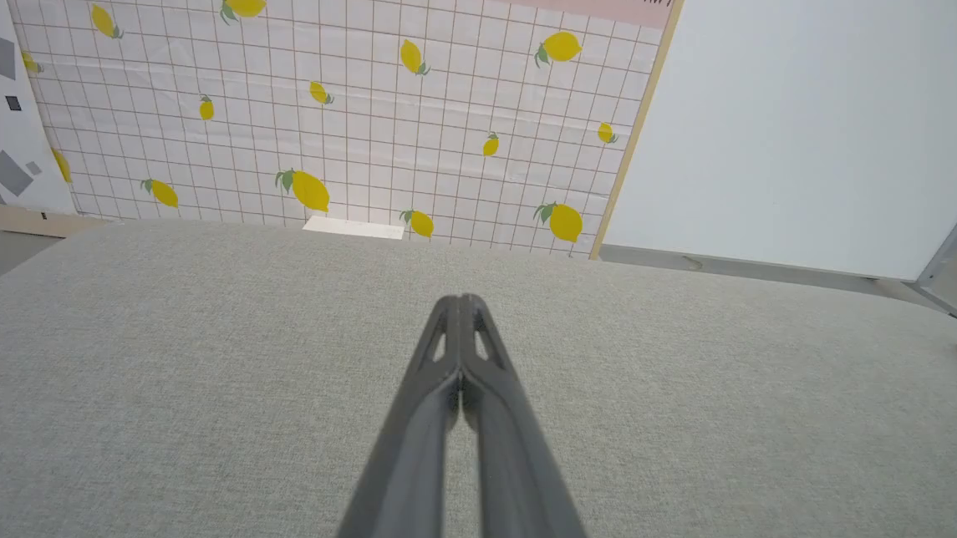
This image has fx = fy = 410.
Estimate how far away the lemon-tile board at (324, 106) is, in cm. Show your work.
Actual span ≈ 123.4 cm
Edges: (34, 82), (630, 132)
Span in the image = √((630 − 34)² + (132 − 82)²) = 598 px
Distance from the camera = focal length × actual span ÷ span in the image = 410 × 123.4 ÷ 598 = 84.6 cm
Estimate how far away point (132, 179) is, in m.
0.92
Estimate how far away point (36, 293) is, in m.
0.31
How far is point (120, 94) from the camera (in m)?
0.82
